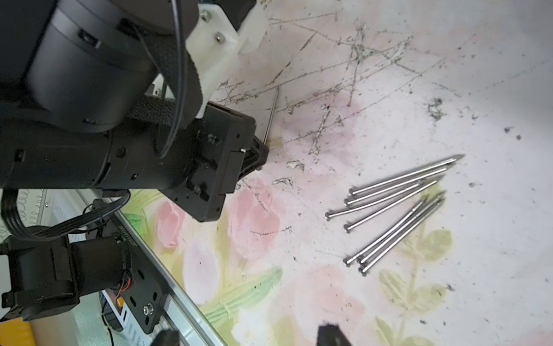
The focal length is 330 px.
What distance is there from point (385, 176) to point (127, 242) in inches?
13.63

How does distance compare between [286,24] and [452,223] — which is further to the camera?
[286,24]

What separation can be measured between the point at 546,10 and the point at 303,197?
183mm

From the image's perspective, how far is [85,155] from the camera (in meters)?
0.154

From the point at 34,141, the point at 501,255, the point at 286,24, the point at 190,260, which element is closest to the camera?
the point at 34,141

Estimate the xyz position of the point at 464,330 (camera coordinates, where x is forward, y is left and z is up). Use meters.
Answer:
(0.220, -0.113, -0.089)

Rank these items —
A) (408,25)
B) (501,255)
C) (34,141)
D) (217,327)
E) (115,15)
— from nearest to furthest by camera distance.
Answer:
(115,15) → (34,141) → (501,255) → (408,25) → (217,327)

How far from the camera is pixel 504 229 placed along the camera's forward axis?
20.6 cm

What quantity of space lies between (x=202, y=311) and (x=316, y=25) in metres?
0.290

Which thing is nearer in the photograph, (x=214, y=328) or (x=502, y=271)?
(x=502, y=271)

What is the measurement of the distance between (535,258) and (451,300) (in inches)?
1.99

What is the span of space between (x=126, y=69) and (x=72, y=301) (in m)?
0.373

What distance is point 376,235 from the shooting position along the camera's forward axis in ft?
0.815

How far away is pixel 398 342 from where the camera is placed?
9.55 inches

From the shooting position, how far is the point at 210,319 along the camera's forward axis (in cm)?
35.3

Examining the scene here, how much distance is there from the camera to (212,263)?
0.349 meters

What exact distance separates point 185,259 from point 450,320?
0.260 m

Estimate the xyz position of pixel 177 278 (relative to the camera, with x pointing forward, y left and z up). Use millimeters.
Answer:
(383, 118, -114)

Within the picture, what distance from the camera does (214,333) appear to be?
351mm

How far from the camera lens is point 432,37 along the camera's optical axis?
22.2 cm

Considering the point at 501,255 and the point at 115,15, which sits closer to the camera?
the point at 115,15

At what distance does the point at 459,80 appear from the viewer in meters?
0.215

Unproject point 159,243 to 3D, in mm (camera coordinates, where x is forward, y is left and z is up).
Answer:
(403, 148, -82)
